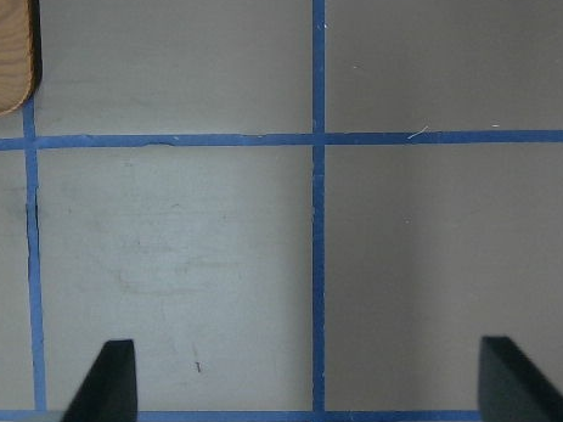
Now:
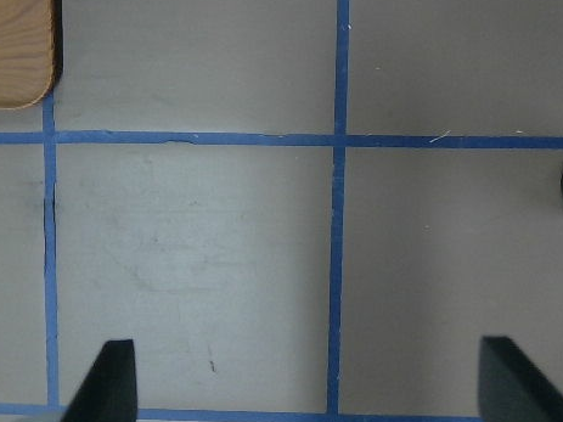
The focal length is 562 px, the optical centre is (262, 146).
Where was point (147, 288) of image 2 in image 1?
[132, 291]
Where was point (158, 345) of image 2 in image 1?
[144, 348]
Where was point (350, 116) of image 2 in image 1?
[329, 114]
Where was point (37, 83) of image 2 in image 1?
[16, 89]
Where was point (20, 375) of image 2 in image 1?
[6, 381]
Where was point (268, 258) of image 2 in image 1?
[251, 258]
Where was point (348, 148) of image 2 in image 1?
[327, 147]
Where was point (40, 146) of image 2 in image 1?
[21, 152]
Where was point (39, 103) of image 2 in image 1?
[19, 110]
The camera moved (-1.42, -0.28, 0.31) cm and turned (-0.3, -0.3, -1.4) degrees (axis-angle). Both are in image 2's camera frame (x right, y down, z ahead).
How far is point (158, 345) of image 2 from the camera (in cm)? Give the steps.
Match in image 1: (144, 348)
Lens distortion: small
Corrected for the turn = (144, 348) rotated by (0.3, 0.3, 1.4) degrees = (142, 342)
Parallax in x = 142 - 158 = -16 px
Pixels from centre = 142 - 262 = -120 px
Depth = (focal length * move right - pixels from centre * move ahead) / parallax = (562 * (-1.42) - (-120) * 0.31) / (-16) = (-798.04 - (-37.2)) / (-16) = -760.84 / (-16) = 47.6 cm
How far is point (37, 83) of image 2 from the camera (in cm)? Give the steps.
Match in image 1: (16, 89)
Lens distortion: small
Corrected for the turn = (16, 89) rotated by (0.3, 0.3, 1.4) degrees = (21, 80)
Parallax in x = 21 - 37 = -16 px
Pixels from centre = 21 - 262 = -241 px
Depth = (focal length * move right - pixels from centre * move ahead) / parallax = (562 * (-1.42) - (-241) * 0.31) / (-16) = (-798.04 - (-74.71)) / (-16) = -723.33 / (-16) = 45.2 cm
